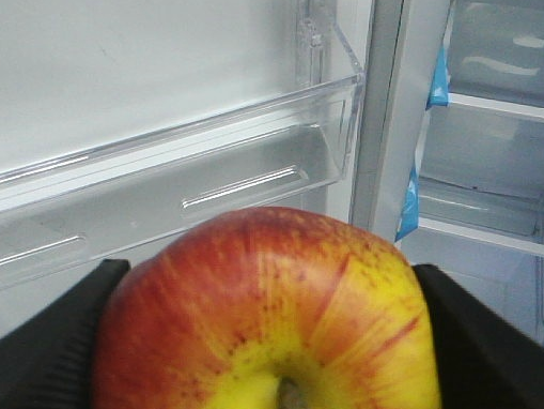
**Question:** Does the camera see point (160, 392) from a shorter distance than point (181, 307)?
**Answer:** Yes

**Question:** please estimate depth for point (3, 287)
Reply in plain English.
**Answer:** Judging by eye, point (3, 287) is 299 millimetres from the camera.

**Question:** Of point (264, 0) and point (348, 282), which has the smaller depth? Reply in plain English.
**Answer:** Of point (264, 0) and point (348, 282), the camera is closer to point (348, 282).

